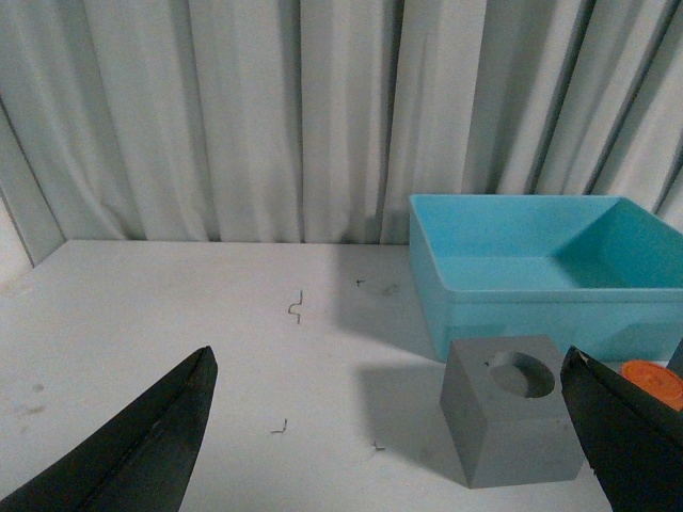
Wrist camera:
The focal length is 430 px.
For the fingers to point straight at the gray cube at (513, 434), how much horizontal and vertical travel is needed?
11.6 centimetres right / 19.2 centimetres down
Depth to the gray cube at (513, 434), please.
Around 30.7 centimetres
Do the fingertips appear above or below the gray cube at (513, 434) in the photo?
Above
